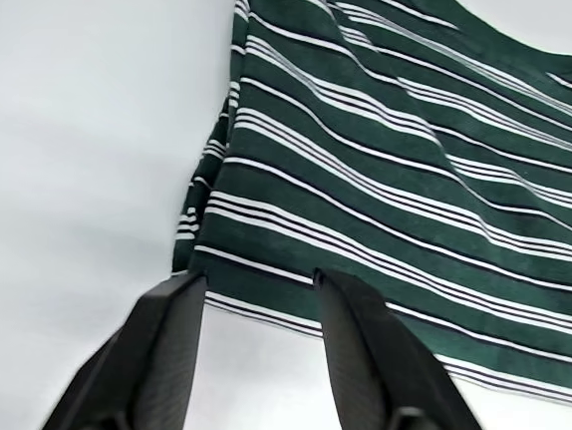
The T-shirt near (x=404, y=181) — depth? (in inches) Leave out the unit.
6.6

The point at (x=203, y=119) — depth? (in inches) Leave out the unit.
5.9

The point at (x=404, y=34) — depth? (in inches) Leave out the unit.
7.9

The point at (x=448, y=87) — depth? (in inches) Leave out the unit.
7.9

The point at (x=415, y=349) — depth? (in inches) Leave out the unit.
2.4

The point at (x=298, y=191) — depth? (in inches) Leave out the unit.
5.5

